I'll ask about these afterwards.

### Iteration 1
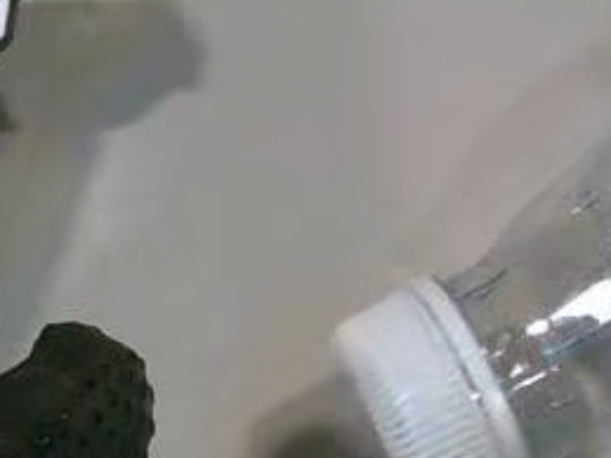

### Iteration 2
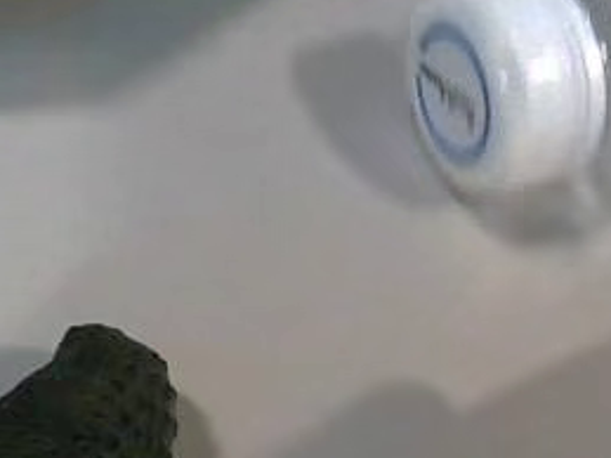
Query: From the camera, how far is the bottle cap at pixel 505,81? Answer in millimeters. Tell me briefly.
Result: Roughly 129 mm from the viewpoint.
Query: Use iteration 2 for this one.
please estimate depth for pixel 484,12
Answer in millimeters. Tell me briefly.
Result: 132 mm from the camera.
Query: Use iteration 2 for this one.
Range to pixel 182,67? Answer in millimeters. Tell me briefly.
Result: Roughly 145 mm.
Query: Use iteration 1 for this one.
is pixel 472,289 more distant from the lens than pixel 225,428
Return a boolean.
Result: false
